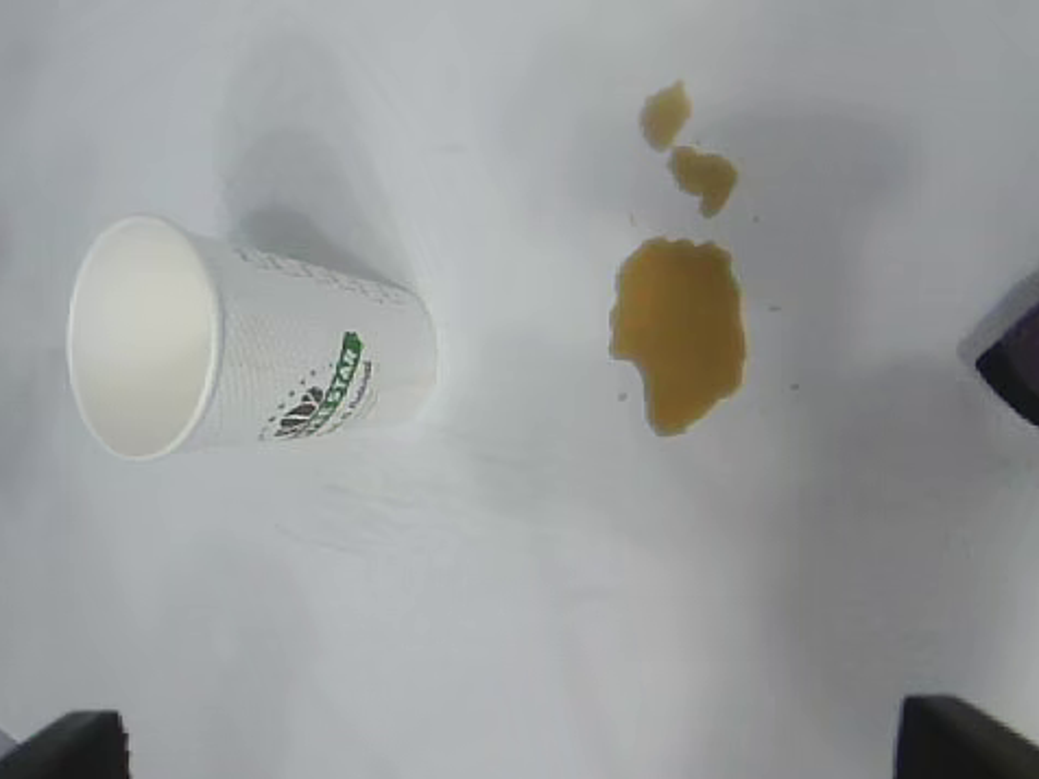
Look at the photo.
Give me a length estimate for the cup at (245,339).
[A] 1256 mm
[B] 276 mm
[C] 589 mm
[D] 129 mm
[D] 129 mm
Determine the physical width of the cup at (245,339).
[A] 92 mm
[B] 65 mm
[B] 65 mm
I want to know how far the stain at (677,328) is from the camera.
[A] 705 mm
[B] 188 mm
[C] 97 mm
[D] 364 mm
[D] 364 mm
